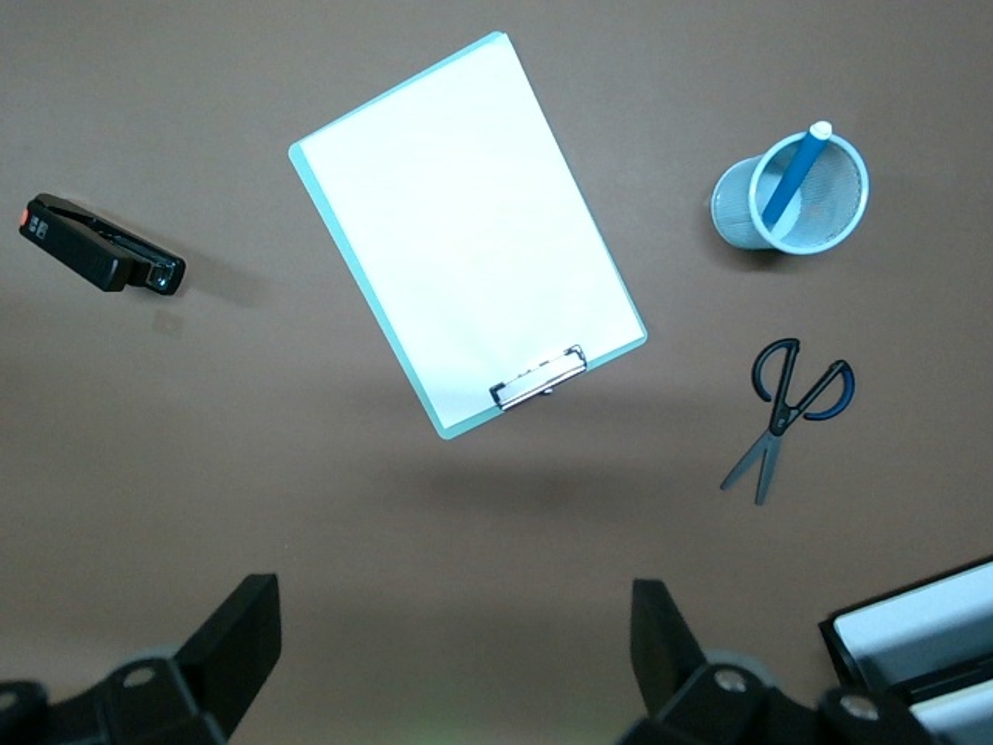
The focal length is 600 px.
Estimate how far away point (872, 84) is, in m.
0.523
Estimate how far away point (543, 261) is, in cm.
55.5
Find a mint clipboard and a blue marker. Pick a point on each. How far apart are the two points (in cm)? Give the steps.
Mint clipboard: pixel (442, 190), depth ≈ 54.8 cm
Blue marker: pixel (818, 132), depth ≈ 42.5 cm
Offset in the image plane ≈ 27.9 cm
Depth offset = 54.8 − 42.5 = 12.3 cm
Total distance = √(offset in the image plane² + depth offset²) = √(27.9² + 12.3²) = 30.5 cm
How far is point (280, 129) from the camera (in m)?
0.545
